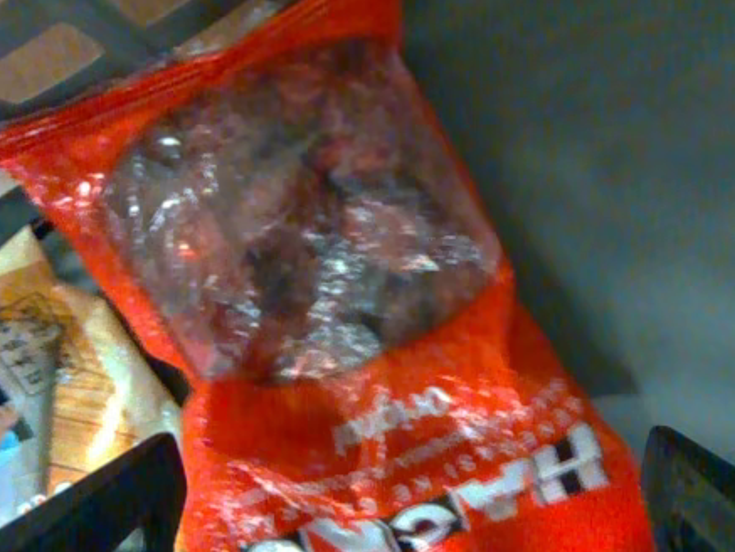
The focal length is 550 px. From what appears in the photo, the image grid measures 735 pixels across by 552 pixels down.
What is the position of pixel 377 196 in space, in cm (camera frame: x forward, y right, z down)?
(12.6, 0.3, -1.8)

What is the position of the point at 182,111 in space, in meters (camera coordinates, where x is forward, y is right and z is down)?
(0.130, -0.042, -0.038)

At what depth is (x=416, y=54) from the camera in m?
0.152

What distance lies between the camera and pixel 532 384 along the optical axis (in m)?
0.119

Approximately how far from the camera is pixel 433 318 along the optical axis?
0.409 ft

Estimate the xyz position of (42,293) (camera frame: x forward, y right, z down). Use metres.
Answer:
(0.139, -0.078, 0.004)

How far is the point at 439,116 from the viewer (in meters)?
0.150

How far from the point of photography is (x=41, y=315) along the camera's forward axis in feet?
0.461

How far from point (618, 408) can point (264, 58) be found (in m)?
0.124

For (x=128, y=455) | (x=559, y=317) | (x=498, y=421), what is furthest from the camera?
(x=559, y=317)

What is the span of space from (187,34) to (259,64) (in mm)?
17

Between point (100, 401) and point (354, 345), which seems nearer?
point (354, 345)

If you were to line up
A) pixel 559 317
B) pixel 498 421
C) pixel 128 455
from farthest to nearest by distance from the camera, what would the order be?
pixel 559 317, pixel 498 421, pixel 128 455

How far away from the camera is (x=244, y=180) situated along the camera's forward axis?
0.417 feet

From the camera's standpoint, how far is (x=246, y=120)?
12.8 centimetres

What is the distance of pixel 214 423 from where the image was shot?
0.406 ft

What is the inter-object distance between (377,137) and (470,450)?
75 millimetres

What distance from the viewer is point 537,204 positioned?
5.65 inches

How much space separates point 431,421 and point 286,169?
0.066 m

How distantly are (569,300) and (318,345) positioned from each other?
0.220ft

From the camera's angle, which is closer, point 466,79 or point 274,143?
point 274,143

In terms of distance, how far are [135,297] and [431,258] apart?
69 mm

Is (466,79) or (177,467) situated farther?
(466,79)
